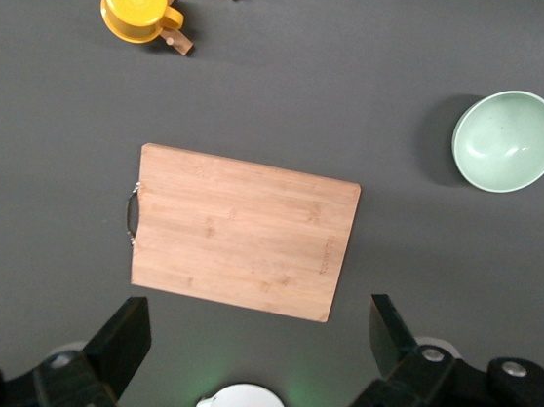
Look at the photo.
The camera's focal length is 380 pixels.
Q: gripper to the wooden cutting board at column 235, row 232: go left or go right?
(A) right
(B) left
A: B
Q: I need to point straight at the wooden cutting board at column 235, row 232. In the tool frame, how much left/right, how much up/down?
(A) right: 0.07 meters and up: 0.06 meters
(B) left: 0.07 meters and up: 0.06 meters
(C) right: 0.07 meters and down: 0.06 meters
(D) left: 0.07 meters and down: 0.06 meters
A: D
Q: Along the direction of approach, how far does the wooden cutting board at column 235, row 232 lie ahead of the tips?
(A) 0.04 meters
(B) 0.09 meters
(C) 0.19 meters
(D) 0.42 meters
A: D
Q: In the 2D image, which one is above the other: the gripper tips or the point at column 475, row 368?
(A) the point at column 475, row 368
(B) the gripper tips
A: B
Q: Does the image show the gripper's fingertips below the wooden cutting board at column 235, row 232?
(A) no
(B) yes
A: B
